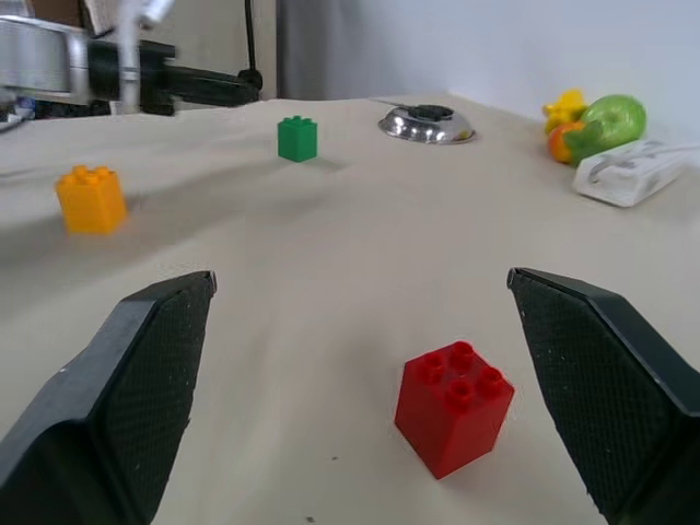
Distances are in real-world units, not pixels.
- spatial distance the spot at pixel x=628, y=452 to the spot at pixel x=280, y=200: 35.8 centimeters
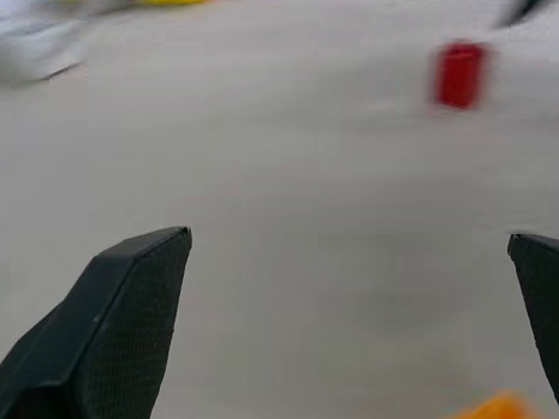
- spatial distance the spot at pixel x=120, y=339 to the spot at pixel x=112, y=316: 0.4 centimeters
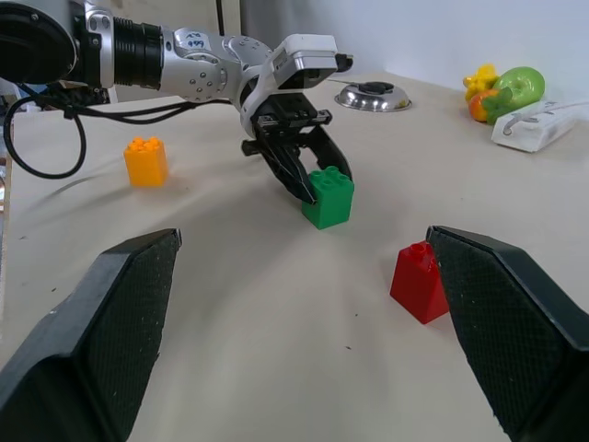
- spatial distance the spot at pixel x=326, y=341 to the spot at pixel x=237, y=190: 21.5 centimeters
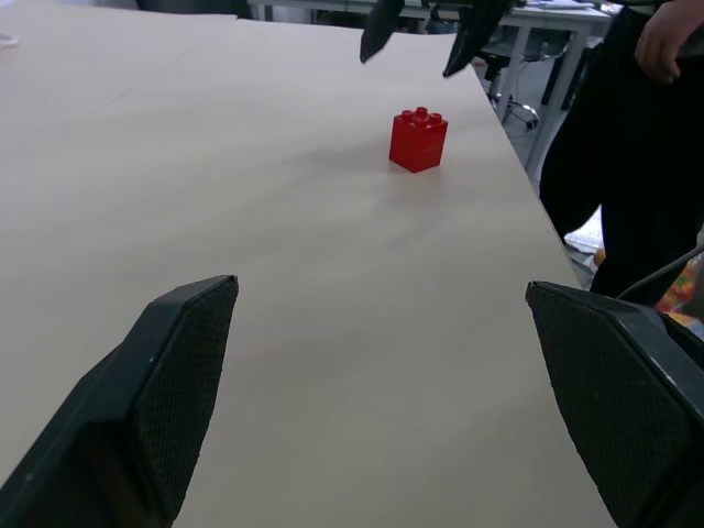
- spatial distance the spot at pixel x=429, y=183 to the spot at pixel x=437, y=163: 3.3 centimeters
